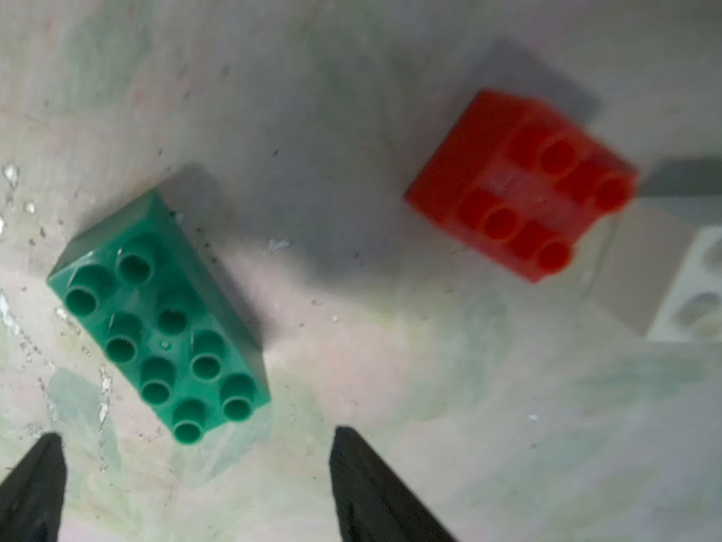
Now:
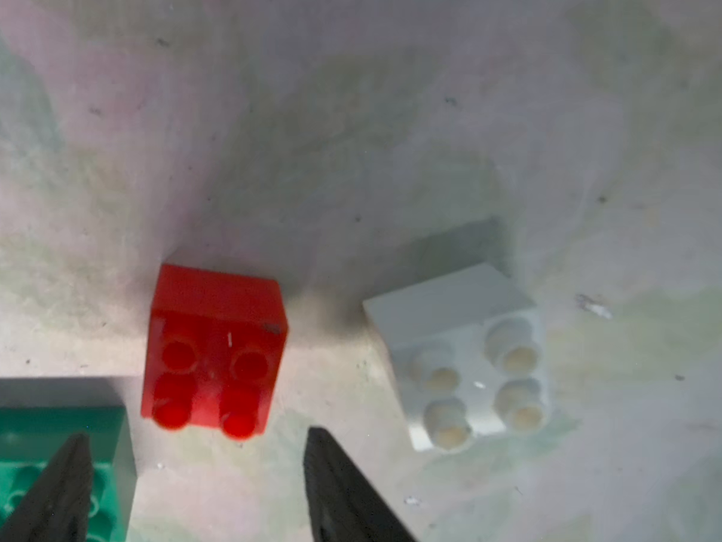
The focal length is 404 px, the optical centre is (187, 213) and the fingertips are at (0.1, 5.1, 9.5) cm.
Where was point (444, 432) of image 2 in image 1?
[700, 326]
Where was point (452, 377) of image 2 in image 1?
out of view
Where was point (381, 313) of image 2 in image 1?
[659, 210]
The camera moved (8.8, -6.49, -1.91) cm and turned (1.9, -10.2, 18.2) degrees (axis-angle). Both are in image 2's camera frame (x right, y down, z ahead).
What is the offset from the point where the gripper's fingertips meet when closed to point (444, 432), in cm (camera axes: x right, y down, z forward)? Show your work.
In image 1: (700, 326)
Lens distortion: small
Corrected for the turn = (700, 326) rotated by (-1.9, 10.2, -18.2) degrees = (967, 144)
Shift in x = 967 - 444 = 523 px
Pixels from centre = 967 - 187 = 780 px
Depth = (focal length * move right - pixels from centre * move ahead) / shift = (404 * 8.8 - 780 * (-1.91)) / 523 = (3555.2 - (-1489.8)) / 523 = 5045 / 523 = 9.6 cm
Right of the camera: about 6.1 cm
Down from the camera: about 4.9 cm
Offset = (right, down, depth) - fingertips = (6.1, 4.9, 9.6) - (0.1, 5.1, 9.5) = (6.0, -0.2, 0.1) cm
Would closing now pinch that exact spot? no
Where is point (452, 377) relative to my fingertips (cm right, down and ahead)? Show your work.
In image 1: out of view, so can't triangulate
Depth: about 9.2 cm
Right of the camera: about 6.0 cm
Down from the camera: about 3.4 cm
Offset = (right, down, depth) - fingertips = (6.0, 3.4, 9.2) - (0.1, 5.1, 9.5) = (5.9, -1.7, -0.3) cm
Would closing now pinch that exact spot? no
